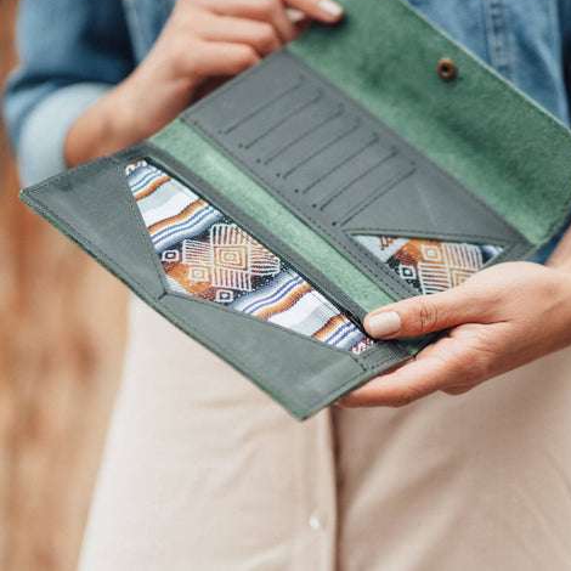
depth to the surface at (450, 52): 0.601 m
depth to the open wallet seen at (327, 197): 0.582 m
depth to the surface at (35, 151): 0.692 m
depth to the surface at (518, 293): 0.533 m
depth to the surface at (116, 60): 0.738 m
